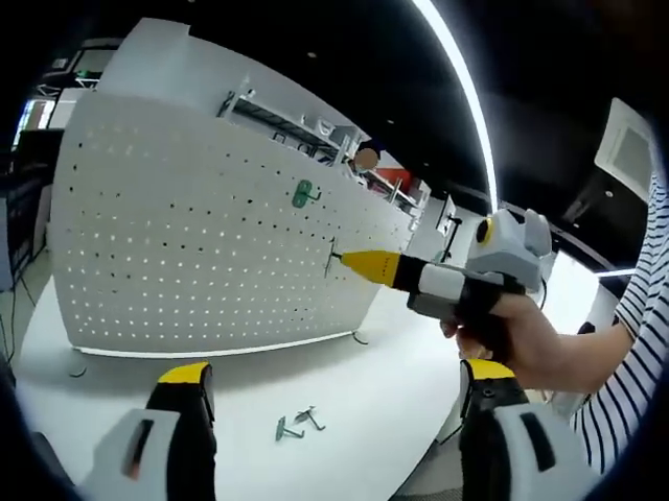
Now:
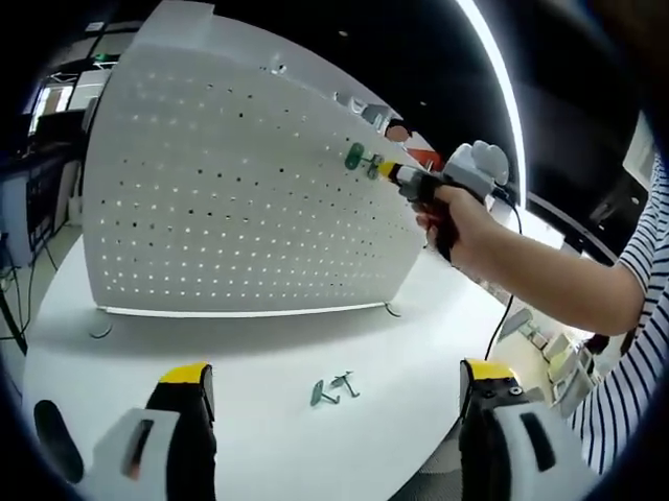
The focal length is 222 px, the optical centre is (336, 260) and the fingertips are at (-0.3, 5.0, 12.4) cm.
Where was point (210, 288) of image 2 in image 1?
[173, 331]
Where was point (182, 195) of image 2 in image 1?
[150, 232]
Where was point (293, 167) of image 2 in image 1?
[261, 197]
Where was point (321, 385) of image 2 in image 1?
[284, 421]
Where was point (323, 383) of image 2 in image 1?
[285, 419]
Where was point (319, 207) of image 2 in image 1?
[287, 235]
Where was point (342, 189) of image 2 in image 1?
[309, 217]
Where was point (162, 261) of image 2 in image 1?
[127, 305]
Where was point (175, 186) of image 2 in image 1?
[141, 223]
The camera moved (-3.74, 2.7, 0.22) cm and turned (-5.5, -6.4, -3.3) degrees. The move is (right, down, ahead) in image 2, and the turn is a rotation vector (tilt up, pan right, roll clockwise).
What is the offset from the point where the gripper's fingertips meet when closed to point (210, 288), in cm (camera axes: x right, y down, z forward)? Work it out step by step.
Match in image 1: (173, 331)
Lens distortion: too large to triangulate
Depth ≈ 29.8 cm
Right of the camera ≈ -19.2 cm
Down from the camera ≈ 4.3 cm
Offset = (right, down, depth) − fingertips = (-19.2, 4.3, 29.8) − (-0.3, 5.0, 12.4) = (-18.9, -0.7, 17.4) cm
Between the fingers? no
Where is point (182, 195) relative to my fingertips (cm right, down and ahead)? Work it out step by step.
Match in image 1: (150, 232)
Lens distortion: too large to triangulate
Depth ≈ 21.1 cm
Right of the camera ≈ -18.5 cm
Down from the camera ≈ -7.8 cm
Offset = (right, down, depth) − fingertips = (-18.5, -7.8, 21.1) − (-0.3, 5.0, 12.4) = (-18.2, -12.8, 8.7) cm
Between the fingers? no
